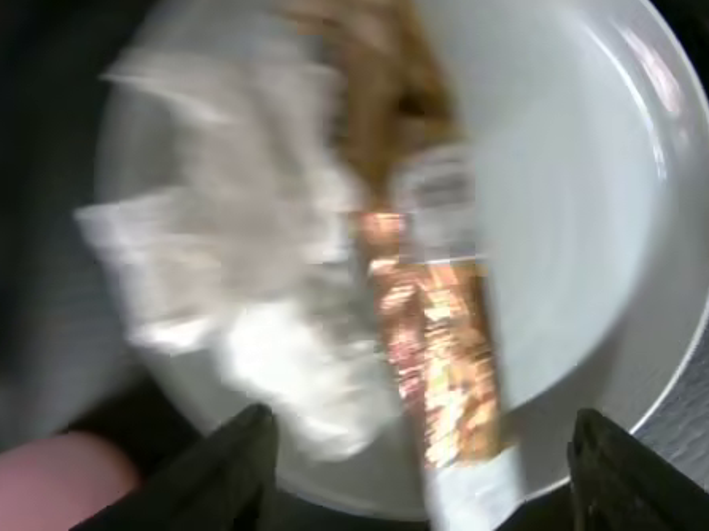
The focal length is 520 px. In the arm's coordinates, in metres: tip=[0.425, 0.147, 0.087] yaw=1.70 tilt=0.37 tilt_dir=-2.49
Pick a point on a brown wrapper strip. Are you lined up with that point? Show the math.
Brown wrapper strip: at (433, 341)
Going straight down, the gripper lands at: (457, 343)
Offset right in the image ≈ -0.007 m
Offset up in the image ≈ 0.000 m
Image right, in the arm's axes = (cos(yaw), sin(yaw)) = (cos(1.70), sin(1.70)) = (-0.129, 0.992)
Image up, in the arm's axes = (-sin(yaw), cos(yaw)) = (-0.992, -0.129)
Move = offset right * image right + offset up * image up = -0.007 * (-0.129, 0.992) + 0.000 * (-0.992, -0.129) = (0.001, -0.007) m
New position = tip + move = (0.425, 0.147) + (0.001, -0.007) = (0.426, 0.140) m
Length of the move = sqrt(0.001^2 + (-0.007)^2) = 0.007 m
Lined up (within 0.02 m)? 0.007 < 0.02, so yes
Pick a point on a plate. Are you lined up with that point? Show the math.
Plate: at (614, 197)
Going straight down, the gripper lands at: (457, 343)
Offset right in the image ≈ 0.047 m
Offset up in the image ≈ 0.042 m
Image right, in the arm's axes = (cos(yaw), sin(yaw)) = (cos(1.70), sin(1.70)) = (-0.129, 0.992)
Image up, in the arm's axes = (-sin(yaw), cos(yaw)) = (-0.992, -0.129)
Move = offset right * image right + offset up * image up = 0.047 * (-0.129, 0.992) + 0.042 * (-0.992, -0.129) = (-0.048, 0.041) m
New position = tip + move = (0.425, 0.147) + (-0.048, 0.041) = (0.377, 0.188) m
Length of the move = sqrt((-0.048)^2 + 0.041^2) = 0.063 m
Lined up (within 0.02 m)? 0.063 >= 0.02, so no
